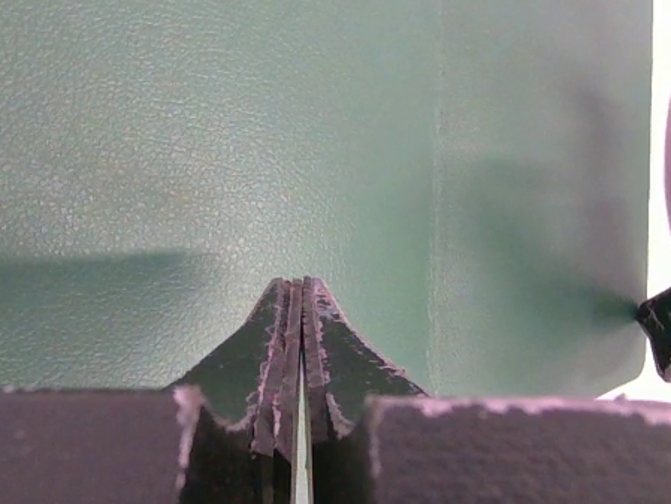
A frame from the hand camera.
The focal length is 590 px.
**Question:** Answer this for the image: the surface at (186, 99) closer to the camera than the surface at (640, 362)?
**Answer:** Yes

**Question:** Work out how far the surface at (667, 100) is from the surface at (284, 265). Roughly is fine. Tell me briefly.
**Answer:** The segment joining the surface at (667, 100) and the surface at (284, 265) has a length of 0.35m.

**Question:** What depth does the camera see the surface at (241, 280) at? Roughly is fine. Tell me briefly.
**Answer:** Measured from the camera, the surface at (241, 280) is 0.19m away.

